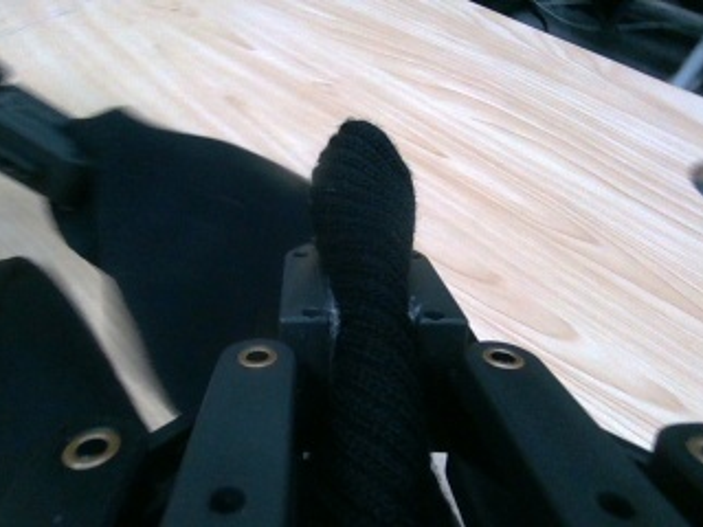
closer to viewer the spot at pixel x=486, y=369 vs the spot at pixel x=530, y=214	the spot at pixel x=486, y=369
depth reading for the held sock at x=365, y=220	94 millimetres
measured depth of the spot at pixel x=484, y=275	252 millimetres
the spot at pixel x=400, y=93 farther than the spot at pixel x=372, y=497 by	275 millimetres
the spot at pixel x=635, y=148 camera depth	328 millimetres
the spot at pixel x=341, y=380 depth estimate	79 millimetres
